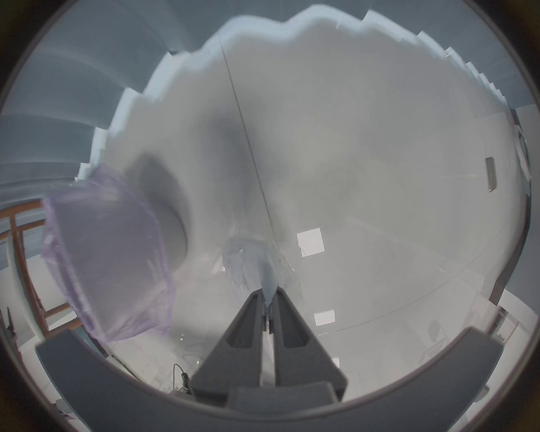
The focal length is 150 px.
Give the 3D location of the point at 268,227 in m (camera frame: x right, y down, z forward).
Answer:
(-0.002, 0.021, 0.272)

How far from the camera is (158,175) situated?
0.284m

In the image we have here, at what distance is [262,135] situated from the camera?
0.243 metres

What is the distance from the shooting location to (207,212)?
11.23 inches

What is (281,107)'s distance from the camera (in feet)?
0.754

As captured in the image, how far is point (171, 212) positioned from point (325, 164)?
0.332 metres

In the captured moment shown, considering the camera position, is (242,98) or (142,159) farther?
(142,159)

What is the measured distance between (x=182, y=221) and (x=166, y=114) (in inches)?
10.08

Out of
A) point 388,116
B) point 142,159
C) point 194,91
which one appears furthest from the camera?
point 142,159

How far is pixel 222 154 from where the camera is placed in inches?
10.17

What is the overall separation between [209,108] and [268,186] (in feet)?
0.667

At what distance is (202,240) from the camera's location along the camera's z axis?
0.979ft

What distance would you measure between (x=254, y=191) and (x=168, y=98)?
0.317 meters

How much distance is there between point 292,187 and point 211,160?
6.54 inches

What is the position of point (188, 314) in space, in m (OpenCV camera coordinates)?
(-0.246, 0.296, 0.353)

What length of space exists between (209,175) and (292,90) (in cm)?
23.3

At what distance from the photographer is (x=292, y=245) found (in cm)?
27.1

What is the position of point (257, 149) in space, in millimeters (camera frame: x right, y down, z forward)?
(-22, -120, 249)

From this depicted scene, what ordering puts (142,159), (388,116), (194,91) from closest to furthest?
1. (388,116)
2. (194,91)
3. (142,159)

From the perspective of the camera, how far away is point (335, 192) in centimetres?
24.4

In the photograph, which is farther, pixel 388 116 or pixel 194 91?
pixel 194 91

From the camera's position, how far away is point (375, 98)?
0.202 metres
